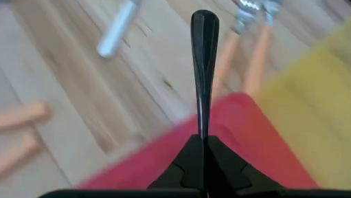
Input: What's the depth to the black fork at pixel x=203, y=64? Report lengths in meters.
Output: About 0.121 m.
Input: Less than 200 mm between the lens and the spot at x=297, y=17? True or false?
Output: false
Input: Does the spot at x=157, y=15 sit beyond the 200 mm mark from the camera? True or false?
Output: true
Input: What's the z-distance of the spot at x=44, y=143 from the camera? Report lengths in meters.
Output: Depth: 0.239 m.
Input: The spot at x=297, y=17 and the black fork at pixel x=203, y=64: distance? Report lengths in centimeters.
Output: ~26.0 cm
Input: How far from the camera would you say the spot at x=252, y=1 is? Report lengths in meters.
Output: The depth is 0.317 m.
